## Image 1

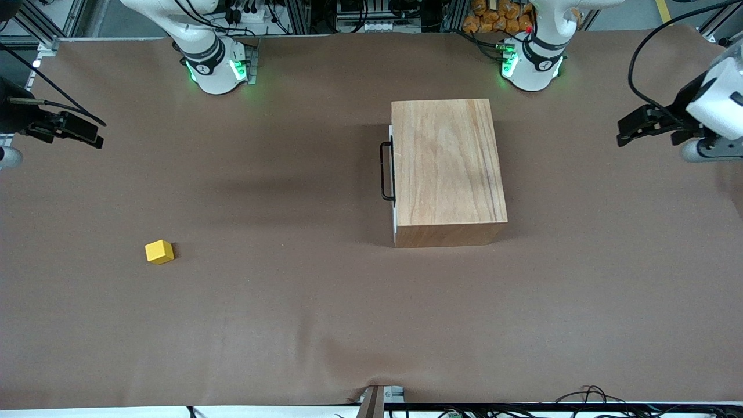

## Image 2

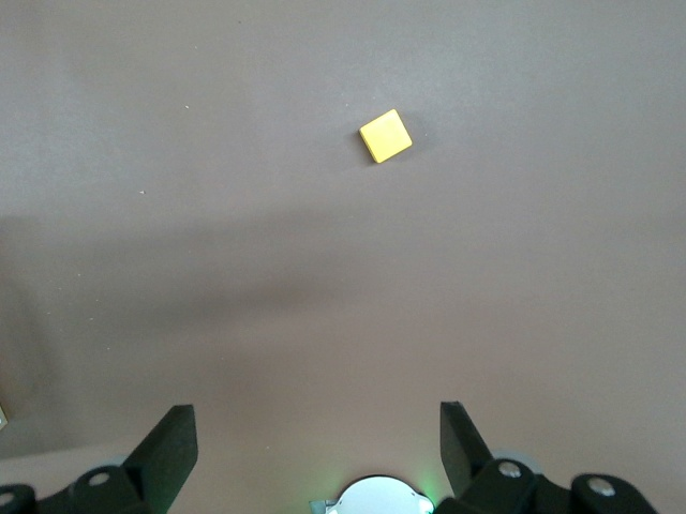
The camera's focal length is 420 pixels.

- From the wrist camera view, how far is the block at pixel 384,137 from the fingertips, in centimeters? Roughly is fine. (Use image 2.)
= 43
